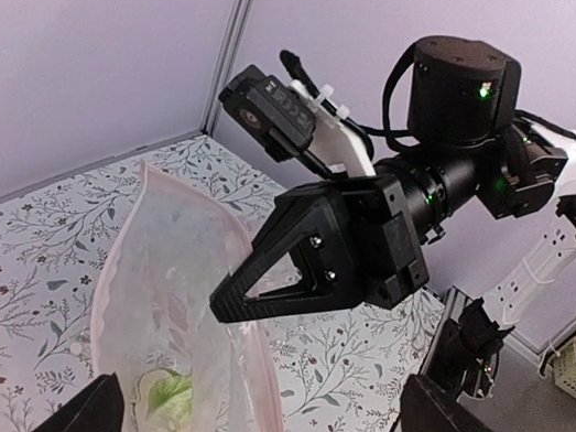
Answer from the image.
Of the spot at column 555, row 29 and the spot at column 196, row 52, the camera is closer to the spot at column 555, row 29.
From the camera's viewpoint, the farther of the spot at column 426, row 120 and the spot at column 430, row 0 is the spot at column 430, row 0.
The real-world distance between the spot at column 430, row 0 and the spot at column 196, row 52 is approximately 0.515 m.
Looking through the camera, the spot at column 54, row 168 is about 0.623 m away.
